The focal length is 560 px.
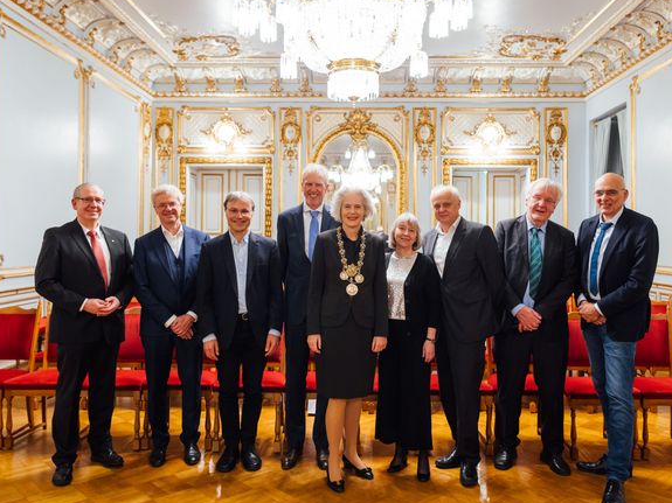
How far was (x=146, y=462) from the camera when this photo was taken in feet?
10.5

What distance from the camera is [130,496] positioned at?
275 cm

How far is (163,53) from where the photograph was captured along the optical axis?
7.60 metres

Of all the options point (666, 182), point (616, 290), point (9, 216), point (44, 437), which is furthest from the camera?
point (666, 182)

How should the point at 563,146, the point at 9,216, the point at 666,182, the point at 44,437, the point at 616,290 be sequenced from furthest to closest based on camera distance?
the point at 563,146 > the point at 666,182 > the point at 9,216 > the point at 44,437 > the point at 616,290

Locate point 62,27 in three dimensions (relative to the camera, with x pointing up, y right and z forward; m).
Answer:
(2.42, -2.95, 6.05)

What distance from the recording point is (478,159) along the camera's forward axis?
336 inches

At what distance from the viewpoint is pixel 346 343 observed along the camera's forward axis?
272 cm

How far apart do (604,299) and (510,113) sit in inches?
253

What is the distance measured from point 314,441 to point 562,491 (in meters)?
1.32

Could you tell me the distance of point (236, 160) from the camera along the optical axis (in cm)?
860

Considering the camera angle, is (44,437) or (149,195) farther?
(149,195)

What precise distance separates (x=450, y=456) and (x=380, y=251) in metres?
1.26

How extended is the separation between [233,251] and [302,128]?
5829 millimetres

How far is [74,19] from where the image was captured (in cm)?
633

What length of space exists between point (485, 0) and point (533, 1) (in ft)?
1.80

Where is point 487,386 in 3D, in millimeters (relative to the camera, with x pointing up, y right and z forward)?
(-799, 895, 3283)

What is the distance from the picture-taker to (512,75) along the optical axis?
8.41 metres

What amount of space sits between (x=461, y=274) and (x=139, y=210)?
257 inches

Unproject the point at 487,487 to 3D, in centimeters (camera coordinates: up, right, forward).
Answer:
(-122, 78, 287)

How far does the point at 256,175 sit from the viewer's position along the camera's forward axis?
8.87 m

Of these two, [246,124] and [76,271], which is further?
[246,124]
